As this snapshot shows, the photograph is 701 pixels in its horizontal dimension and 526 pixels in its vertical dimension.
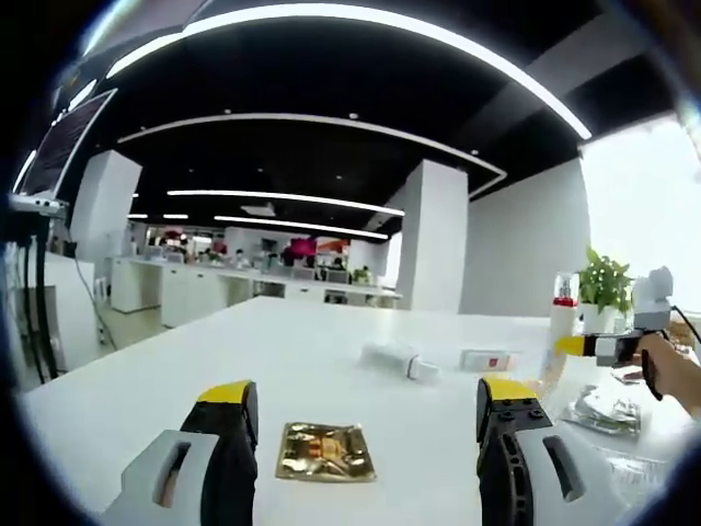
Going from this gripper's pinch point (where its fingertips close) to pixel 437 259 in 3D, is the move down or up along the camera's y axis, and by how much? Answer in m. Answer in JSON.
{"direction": "up", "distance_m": 0.265}

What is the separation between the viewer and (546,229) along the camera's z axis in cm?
210.4

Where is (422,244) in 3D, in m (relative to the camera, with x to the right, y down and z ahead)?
(0.745, -0.386, 2.780)

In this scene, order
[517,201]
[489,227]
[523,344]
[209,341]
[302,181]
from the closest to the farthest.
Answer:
[209,341]
[523,344]
[517,201]
[489,227]
[302,181]

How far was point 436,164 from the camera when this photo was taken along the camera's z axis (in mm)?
2808

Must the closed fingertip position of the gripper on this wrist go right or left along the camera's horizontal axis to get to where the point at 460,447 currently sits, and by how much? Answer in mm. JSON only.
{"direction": "right", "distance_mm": 85}

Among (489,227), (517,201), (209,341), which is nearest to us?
(209,341)

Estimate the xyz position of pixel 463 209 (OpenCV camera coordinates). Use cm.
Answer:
(138.9, -90.3, 285.6)

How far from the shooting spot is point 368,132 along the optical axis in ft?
8.087

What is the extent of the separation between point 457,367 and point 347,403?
0.715 ft

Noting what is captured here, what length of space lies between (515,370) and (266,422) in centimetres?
38.0

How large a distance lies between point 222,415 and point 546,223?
10.277 feet

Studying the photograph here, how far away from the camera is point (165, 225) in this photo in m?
4.364

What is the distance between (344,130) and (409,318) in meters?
2.585

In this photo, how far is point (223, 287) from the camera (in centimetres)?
230.6

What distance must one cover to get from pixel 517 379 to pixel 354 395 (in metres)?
0.254

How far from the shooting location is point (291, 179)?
3.899 metres

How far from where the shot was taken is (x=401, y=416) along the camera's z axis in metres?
0.197

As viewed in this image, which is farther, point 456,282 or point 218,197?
point 218,197

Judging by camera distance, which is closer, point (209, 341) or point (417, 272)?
point (209, 341)

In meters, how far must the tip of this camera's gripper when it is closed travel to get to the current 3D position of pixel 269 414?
0.119

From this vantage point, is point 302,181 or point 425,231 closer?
point 425,231

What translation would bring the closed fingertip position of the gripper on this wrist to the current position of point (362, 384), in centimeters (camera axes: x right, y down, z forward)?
(0.3, 8.4, 14.5)

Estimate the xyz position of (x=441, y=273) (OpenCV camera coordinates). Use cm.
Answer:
(101.1, -3.7, 281.1)

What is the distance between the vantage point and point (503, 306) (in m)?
2.819

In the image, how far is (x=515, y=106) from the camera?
1.463m

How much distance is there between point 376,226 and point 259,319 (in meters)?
4.890
